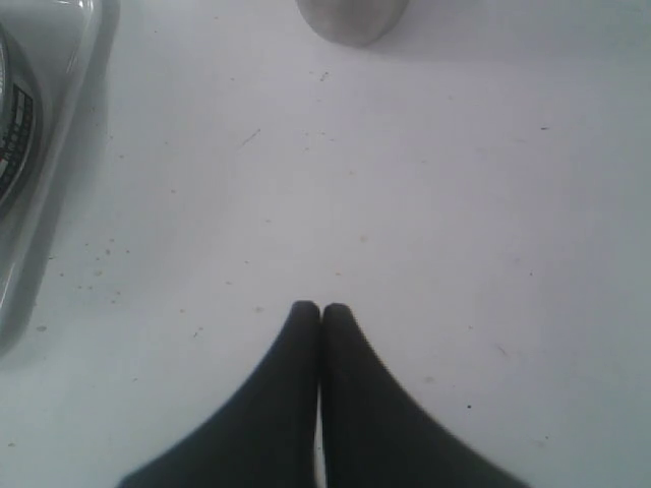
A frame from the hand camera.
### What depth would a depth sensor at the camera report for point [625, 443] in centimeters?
24.9cm

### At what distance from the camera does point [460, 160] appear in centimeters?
29.7cm

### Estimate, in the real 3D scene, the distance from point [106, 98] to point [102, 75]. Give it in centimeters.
1.7cm

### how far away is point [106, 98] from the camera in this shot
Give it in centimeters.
32.8cm

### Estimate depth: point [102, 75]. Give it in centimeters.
33.3cm

